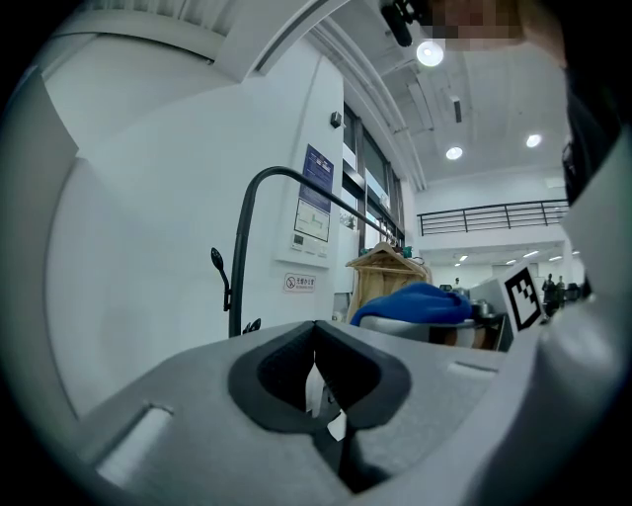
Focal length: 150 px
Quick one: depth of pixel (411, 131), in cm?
Estimated at 304.7 centimetres.
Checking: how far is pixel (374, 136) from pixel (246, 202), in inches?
About 153.6 inches.
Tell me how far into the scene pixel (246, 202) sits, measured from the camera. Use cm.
Somewhere near 28.4 centimetres.
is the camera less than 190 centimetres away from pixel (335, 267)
Yes.
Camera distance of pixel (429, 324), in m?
Estimated at 0.097 metres.
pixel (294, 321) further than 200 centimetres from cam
No.
